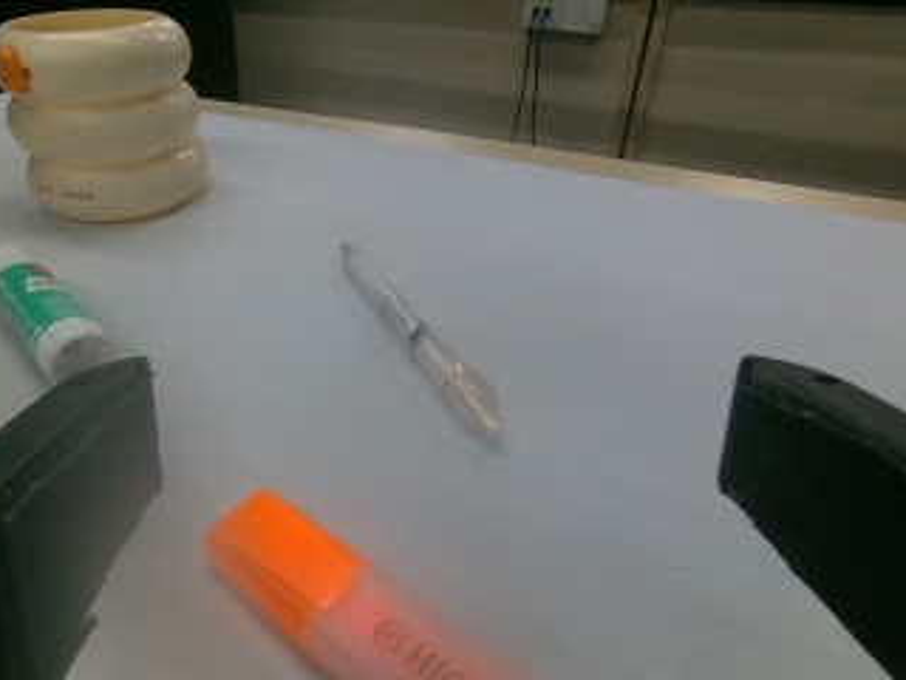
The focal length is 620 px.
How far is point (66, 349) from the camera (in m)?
0.214
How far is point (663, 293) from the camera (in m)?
0.279
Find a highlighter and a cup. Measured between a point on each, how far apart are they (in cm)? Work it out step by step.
Highlighter: pixel (352, 596), depth ≈ 14.3 cm
Cup: pixel (97, 114), depth ≈ 31.0 cm
Gap in the image plane ≈ 22.1 cm
Depth gap = 31.0 - 14.3 = 16.7 cm
Total distance = sqrt(gap in the image plane^2 + depth gap^2) = sqrt(22.1^2 + 16.7^2) = 27.7 cm
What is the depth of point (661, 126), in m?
1.377
